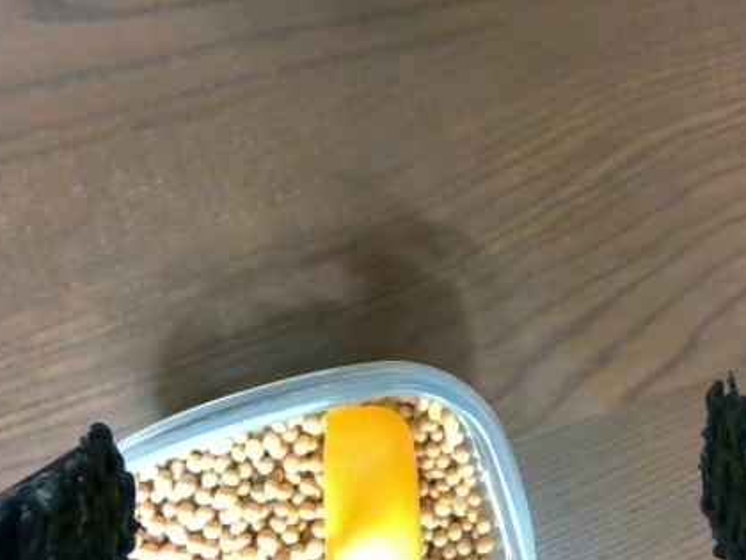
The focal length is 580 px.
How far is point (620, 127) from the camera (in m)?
0.28
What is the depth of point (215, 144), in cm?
26.6
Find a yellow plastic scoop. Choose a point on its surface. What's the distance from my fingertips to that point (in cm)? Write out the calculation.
Where the fingertips would meet: pixel (393, 470), depth ≈ 9.5 cm
Yellow plastic scoop: pixel (373, 544), depth ≈ 18.2 cm
Forward = object depth − fingertip depth = 18.2 − 9.5 = 8.7 cm
Right of the fingertips ≈ -0.6 cm
Down from the fingertips ≈ 5.6 cm
Straight-line distance = √(forward² + right² + down²) = √(8.7² + (-0.6)² + 5.6²) = 10.4 cm
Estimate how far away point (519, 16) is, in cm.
27.8
